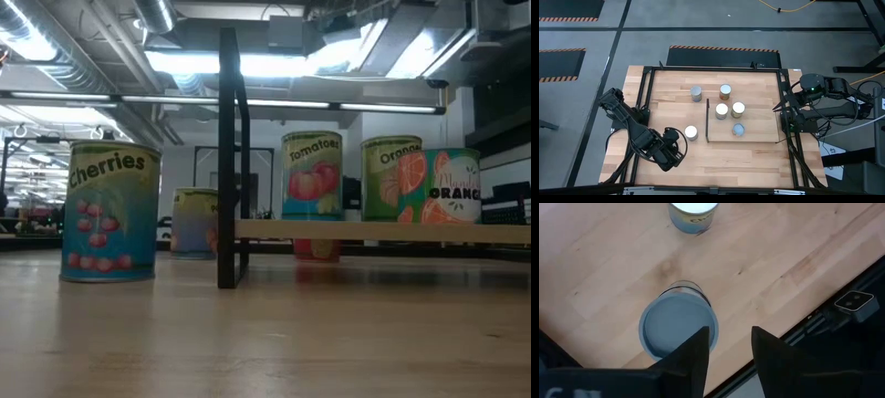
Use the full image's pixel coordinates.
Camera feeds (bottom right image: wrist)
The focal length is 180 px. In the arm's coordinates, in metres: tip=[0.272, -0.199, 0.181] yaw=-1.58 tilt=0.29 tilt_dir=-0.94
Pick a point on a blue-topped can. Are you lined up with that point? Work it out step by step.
Blue-topped can: pixel (676, 325)
Spot straight below the gripper: (712, 314)
Offset right in the image ~ -0.032 m
Offset up in the image ~ -0.008 m
Image right, in the arm's axes = (cos(yaw), sin(yaw)) = (cos(-1.58), sin(-1.58)) = (-0.009, -1.000)
Image up, in the arm's axes = (-sin(yaw), cos(yaw)) = (1.000, -0.009)
Move = offset right * image right + offset up * image up = -0.032 * (-0.009, -1.000) + (-0.008) * (1.000, -0.009) = (-0.008, 0.032) m
New position = tip + move = (0.272, -0.199) + (-0.008, 0.032) = (0.264, -0.167) m
Distance to move = sqrt((-0.008)**2 + 0.032**2) = 0.033 m
Lined up (within 0.02 m)? 0.033 >= 0.02, so no
